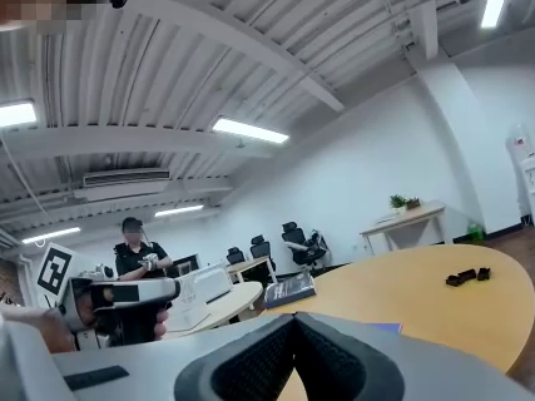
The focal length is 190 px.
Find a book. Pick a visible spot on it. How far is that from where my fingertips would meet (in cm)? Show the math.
Where the fingertips would meet: pixel (284, 308), depth: about 10.7 cm
Book: pixel (300, 286), depth: about 91.0 cm
Ahead = object depth - fingertip depth = 91.0 - 10.7 = 80.3 cm
Right of the fingertips: about 2.8 cm
Down from the fingertips: about 27.9 cm
Distance = sqrt(ahead^2 + right^2 + down^2) = sqrt(80.3^2 + 2.8^2 + 27.9^2) = 85.1 cm
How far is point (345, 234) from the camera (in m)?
3.449
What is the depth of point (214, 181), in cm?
453.2
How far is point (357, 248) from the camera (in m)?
3.348
